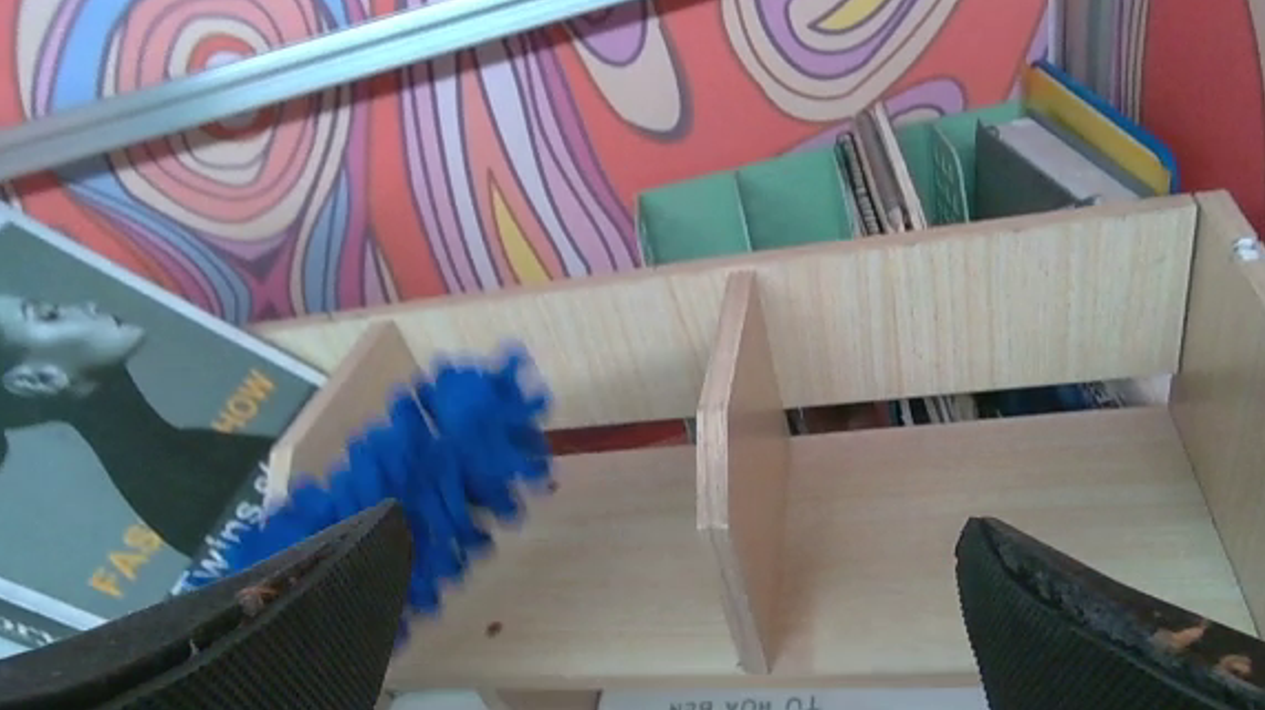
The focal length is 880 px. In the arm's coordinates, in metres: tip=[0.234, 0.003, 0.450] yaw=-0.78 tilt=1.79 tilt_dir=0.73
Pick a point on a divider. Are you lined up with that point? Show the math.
Divider: at (741, 427)
Going straight down, the gripper lands: below the image
Error right in the image ≈ -0.005 m
Error up in the image ≈ 0.162 m
Image right, in the arm's axes = (cos(yaw), sin(yaw)) = (cos(-0.78), sin(-0.78)) = (0.711, -0.703)
Image up, in the arm's axes = (-sin(yaw), cos(yaw)) = (0.703, 0.711)
Move = error right * image right + error up * image up = -0.005 * (0.711, -0.703) + 0.162 * (0.703, 0.711) = (0.110, 0.119) m
Goal = tip + move = (0.234, 0.003) + (0.110, 0.119) = (0.344, 0.122) m
Length of the move = sqrt(0.110^2 + 0.119^2) = 0.162 m
Lined up (within 0.02 m)? 0.162 >= 0.02, so no
